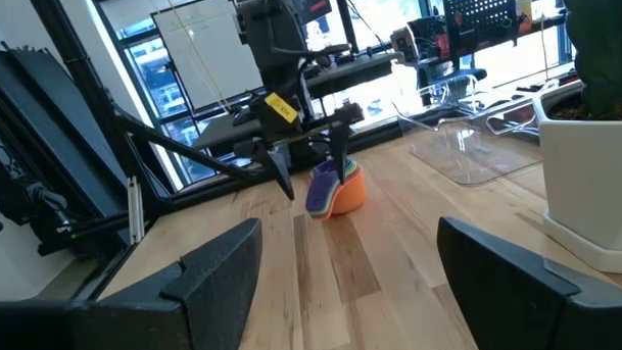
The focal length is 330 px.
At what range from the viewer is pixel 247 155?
17.87 inches

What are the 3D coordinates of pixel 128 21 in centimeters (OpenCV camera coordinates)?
(-190.7, -159.8, 348.8)

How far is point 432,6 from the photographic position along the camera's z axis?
98.93 inches

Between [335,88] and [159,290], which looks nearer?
[159,290]

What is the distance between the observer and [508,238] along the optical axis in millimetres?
348

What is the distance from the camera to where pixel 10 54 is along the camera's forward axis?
260.9 centimetres

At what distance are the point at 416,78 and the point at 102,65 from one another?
304.5cm

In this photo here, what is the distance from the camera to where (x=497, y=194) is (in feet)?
1.401

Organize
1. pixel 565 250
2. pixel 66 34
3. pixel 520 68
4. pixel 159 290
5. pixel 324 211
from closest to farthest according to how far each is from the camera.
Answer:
pixel 159 290 < pixel 565 250 < pixel 324 211 < pixel 66 34 < pixel 520 68

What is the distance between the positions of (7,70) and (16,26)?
0.631 meters

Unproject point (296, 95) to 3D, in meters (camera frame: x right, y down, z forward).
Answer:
(-0.017, -0.095, 0.398)

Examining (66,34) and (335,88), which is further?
(335,88)

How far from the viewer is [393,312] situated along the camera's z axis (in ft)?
1.008

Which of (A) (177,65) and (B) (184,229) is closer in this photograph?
(B) (184,229)

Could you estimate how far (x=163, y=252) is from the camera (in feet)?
1.943

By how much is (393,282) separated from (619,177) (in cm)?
21.0

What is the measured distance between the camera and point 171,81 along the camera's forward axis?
139.64 inches

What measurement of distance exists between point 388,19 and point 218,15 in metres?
1.640

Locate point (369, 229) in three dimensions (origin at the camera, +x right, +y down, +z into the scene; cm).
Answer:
(8.0, 7.4, 45.2)

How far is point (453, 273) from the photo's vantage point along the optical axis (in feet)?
0.308

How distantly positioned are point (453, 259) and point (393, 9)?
349.1 centimetres

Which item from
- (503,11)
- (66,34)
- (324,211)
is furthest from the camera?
(503,11)

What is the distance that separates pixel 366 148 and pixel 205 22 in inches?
120.56
